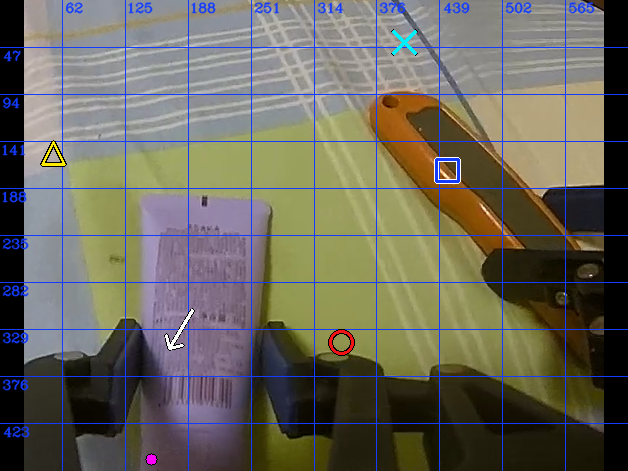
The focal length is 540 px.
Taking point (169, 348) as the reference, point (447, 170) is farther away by 55mm.
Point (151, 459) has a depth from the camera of 134mm.
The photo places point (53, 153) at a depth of 190mm.
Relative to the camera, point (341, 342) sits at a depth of 179mm.
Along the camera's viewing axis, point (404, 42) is 252mm out.
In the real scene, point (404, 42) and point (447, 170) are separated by 89mm, point to point.
